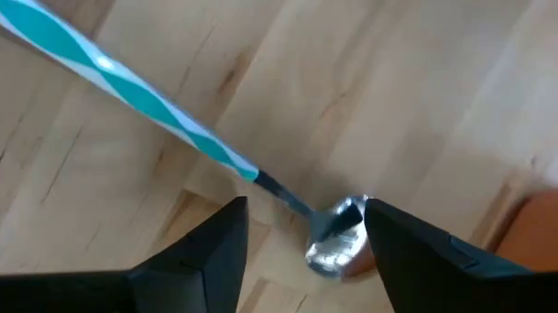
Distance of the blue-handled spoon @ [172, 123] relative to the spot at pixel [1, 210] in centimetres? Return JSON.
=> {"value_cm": 6.0}
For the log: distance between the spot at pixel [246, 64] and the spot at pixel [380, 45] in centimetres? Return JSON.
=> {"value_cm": 5.3}
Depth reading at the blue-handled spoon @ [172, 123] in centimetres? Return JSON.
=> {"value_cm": 9.4}
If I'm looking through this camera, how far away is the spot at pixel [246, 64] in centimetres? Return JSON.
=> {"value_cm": 10.2}
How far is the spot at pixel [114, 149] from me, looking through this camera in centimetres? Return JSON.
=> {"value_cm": 9.8}
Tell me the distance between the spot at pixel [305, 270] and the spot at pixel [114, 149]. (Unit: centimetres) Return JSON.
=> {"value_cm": 8.7}
